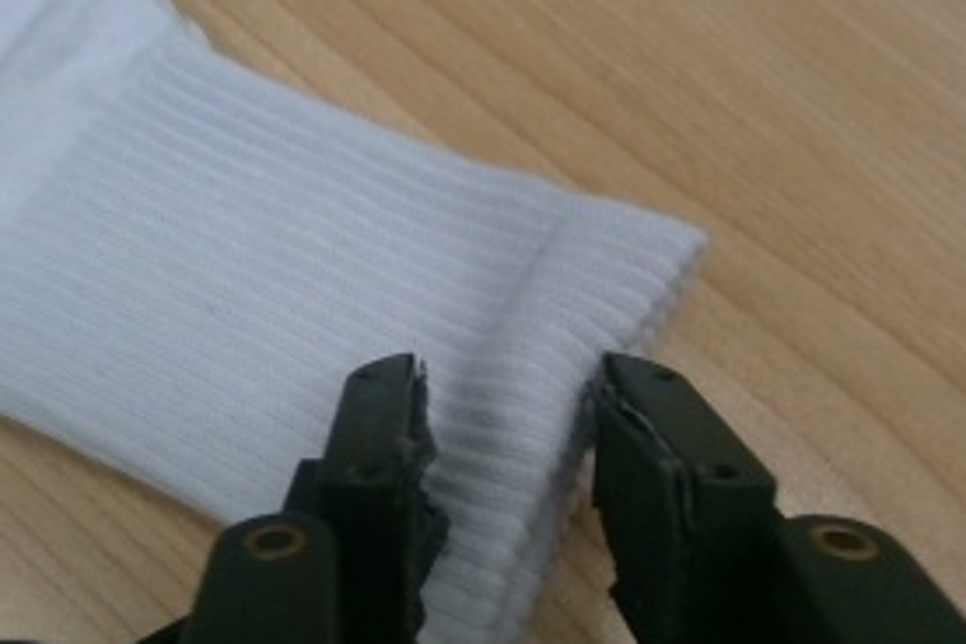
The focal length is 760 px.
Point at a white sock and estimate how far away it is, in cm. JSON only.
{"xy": [113, 243], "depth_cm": 13.1}
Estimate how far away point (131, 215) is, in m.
0.132
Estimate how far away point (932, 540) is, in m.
0.116
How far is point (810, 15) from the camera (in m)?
0.149
